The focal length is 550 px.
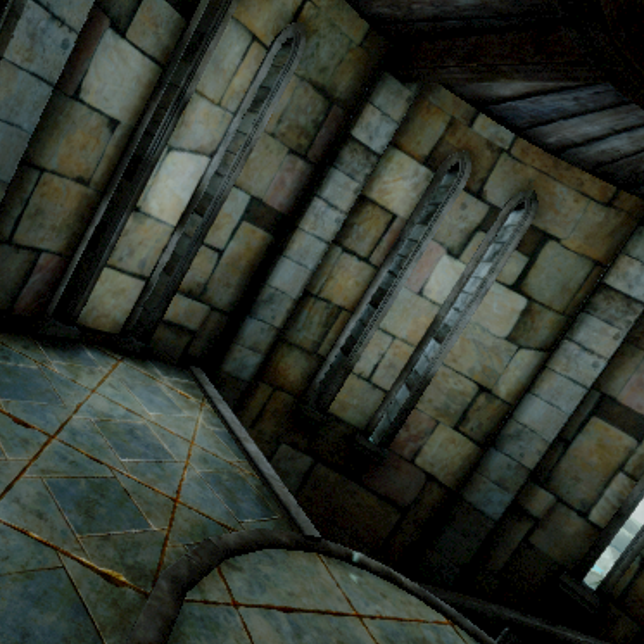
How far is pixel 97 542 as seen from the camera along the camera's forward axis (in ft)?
9.53

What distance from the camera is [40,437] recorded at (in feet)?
11.3

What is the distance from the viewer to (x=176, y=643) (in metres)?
2.64

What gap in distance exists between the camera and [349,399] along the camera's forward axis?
23.2ft

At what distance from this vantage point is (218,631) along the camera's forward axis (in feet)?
9.44

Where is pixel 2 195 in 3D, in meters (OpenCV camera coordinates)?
(-2.25, -0.89, 3.58)

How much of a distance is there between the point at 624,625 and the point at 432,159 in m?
5.35

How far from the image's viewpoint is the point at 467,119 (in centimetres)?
650

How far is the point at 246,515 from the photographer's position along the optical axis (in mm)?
4084

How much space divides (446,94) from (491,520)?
16.3 ft

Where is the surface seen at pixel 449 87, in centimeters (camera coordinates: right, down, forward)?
(136, -259, 623)

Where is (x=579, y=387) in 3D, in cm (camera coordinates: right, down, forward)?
(284, 73, 675)

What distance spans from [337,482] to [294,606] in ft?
12.6

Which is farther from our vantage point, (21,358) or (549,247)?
(549,247)

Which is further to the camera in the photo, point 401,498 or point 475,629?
point 401,498

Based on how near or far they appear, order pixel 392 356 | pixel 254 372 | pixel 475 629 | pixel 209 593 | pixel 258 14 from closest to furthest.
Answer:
pixel 209 593 → pixel 475 629 → pixel 258 14 → pixel 254 372 → pixel 392 356

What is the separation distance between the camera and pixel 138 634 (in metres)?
2.51

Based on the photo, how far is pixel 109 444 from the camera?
3.85 m

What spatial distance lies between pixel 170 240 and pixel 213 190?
0.69m

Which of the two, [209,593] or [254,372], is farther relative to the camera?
[254,372]

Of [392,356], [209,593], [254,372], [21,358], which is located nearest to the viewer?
[209,593]

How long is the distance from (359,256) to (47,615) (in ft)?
16.5

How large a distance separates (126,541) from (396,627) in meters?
1.98
